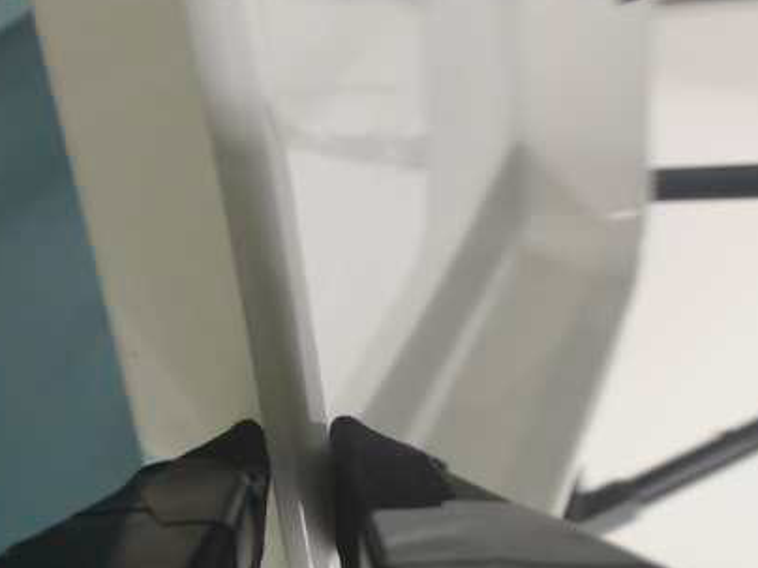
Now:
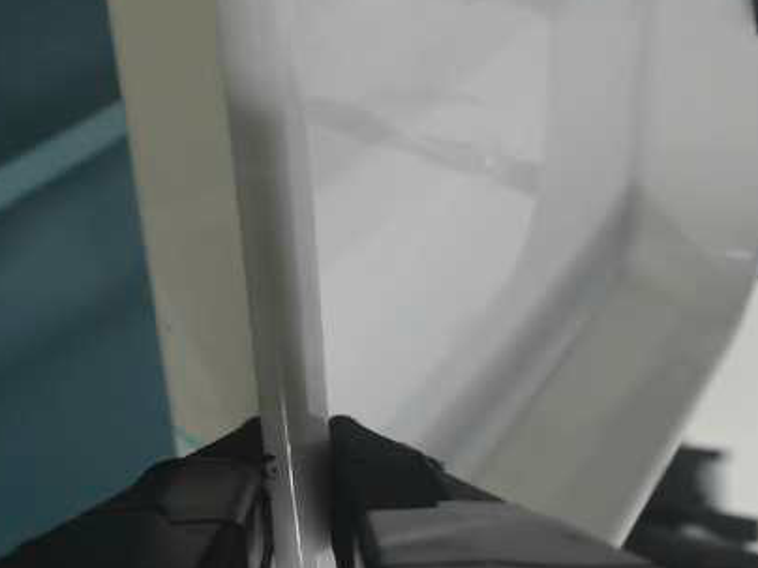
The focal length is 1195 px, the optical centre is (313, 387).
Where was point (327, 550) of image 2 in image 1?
moved
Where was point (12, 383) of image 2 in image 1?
out of view
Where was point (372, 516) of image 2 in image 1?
on the gripper
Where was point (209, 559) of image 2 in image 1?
on the gripper
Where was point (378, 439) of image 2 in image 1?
on the gripper
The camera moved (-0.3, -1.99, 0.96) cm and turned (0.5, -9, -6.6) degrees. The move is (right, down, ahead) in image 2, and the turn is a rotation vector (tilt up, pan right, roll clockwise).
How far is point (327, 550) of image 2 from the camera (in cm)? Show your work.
Same point in image 1: it moved, so can't triangulate
Depth: about 15.5 cm
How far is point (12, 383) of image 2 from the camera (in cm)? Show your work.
Same point in image 1: out of view, so can't triangulate
Depth: about 43.1 cm
